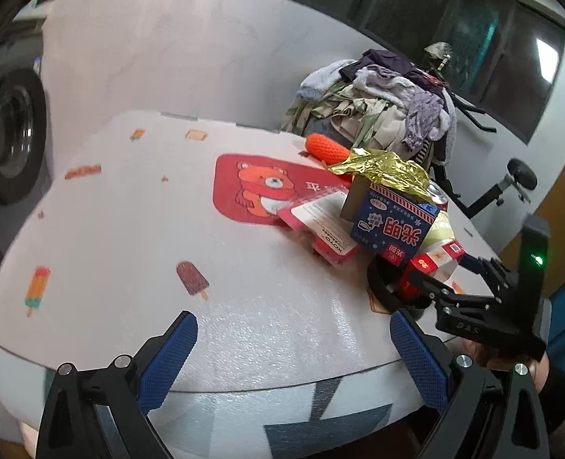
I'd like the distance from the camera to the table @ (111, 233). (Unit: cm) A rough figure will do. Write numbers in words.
Twenty centimetres
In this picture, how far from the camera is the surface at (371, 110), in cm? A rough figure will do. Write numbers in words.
Seventy-nine centimetres
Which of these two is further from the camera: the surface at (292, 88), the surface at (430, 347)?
The surface at (292, 88)
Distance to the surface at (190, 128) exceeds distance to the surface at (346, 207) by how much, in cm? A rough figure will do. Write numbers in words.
Twelve centimetres
